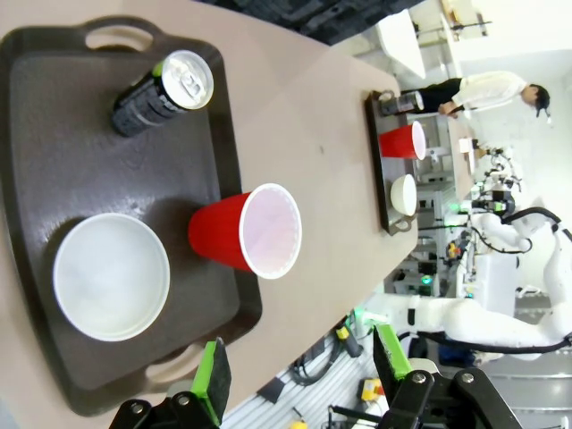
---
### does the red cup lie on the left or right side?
right

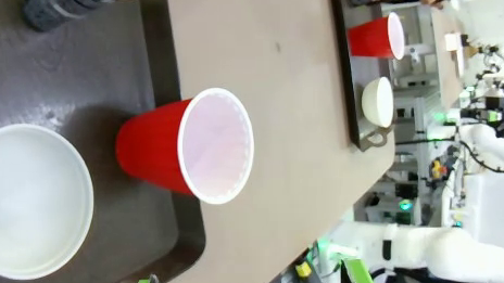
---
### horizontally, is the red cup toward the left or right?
right

